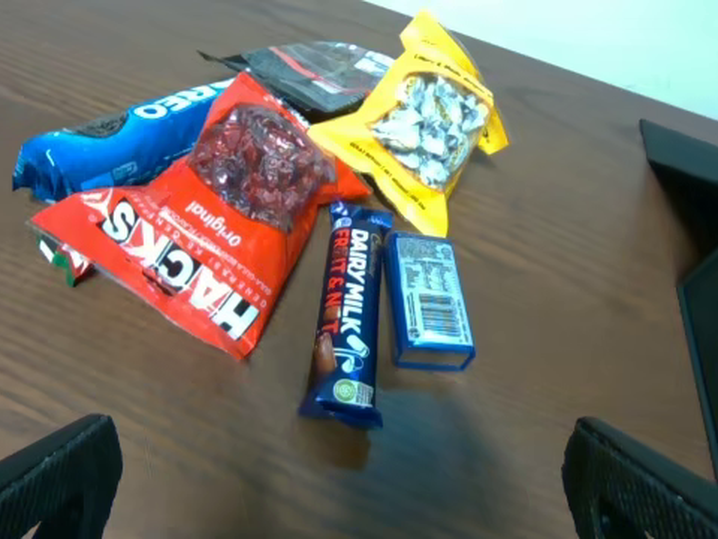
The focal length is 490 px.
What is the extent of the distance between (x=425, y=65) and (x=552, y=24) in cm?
32.7

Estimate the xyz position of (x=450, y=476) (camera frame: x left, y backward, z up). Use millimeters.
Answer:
(-42, -224, -95)

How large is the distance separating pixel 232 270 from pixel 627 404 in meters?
0.23

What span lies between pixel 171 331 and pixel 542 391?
197 millimetres

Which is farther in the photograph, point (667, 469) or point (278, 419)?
point (278, 419)

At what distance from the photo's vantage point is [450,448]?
0.23 m

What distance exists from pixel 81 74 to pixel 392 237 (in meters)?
0.27

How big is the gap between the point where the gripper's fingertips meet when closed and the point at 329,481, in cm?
12.8

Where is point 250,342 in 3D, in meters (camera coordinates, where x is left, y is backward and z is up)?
(0.054, -0.238, -0.036)

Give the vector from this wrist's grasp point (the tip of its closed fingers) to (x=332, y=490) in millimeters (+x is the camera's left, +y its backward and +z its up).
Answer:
(6, -112, -61)

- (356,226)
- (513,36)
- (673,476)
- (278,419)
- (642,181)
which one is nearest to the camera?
(673,476)

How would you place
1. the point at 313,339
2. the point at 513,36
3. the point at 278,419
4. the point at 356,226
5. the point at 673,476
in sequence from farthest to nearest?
the point at 513,36
the point at 356,226
the point at 313,339
the point at 278,419
the point at 673,476

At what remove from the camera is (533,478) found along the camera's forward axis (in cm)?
23.3

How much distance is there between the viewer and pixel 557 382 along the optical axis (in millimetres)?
272

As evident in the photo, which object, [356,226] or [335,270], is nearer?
[335,270]

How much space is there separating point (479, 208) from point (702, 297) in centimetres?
15.3

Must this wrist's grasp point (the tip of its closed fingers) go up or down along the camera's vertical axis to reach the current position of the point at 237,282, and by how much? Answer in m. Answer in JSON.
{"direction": "up", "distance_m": 0.028}

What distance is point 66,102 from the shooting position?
12.74 inches

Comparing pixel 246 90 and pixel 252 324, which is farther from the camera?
pixel 246 90

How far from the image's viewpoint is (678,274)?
1.182 feet

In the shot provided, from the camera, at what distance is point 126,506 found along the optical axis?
184mm

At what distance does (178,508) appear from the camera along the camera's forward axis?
0.618 ft

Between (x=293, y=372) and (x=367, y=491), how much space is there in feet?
0.21

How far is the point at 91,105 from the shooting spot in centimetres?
32.7

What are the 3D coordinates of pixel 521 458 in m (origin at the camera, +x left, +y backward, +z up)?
(-0.078, -0.238, -0.092)

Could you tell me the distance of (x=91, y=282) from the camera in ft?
0.79

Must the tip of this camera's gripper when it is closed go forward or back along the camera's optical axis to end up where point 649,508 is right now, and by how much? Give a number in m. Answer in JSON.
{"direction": "back", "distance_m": 0.023}
